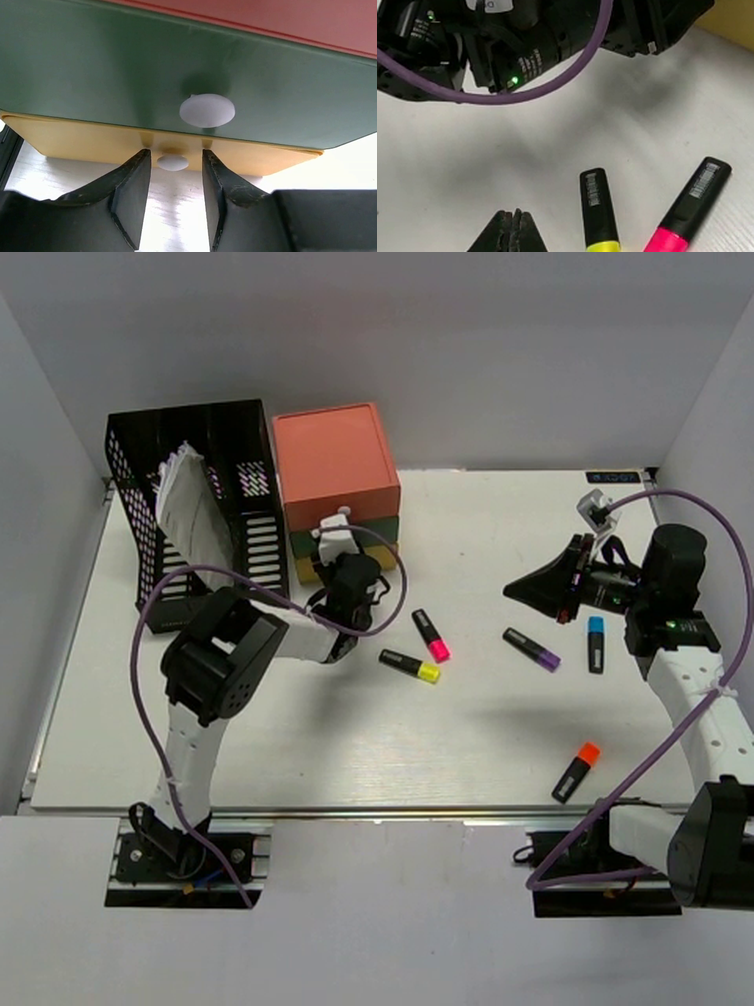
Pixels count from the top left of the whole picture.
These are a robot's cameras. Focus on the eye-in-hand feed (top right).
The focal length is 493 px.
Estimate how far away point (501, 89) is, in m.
0.358
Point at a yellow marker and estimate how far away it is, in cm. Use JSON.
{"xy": [600, 227], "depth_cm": 39.9}
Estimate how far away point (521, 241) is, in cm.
11.7
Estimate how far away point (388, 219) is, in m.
0.522
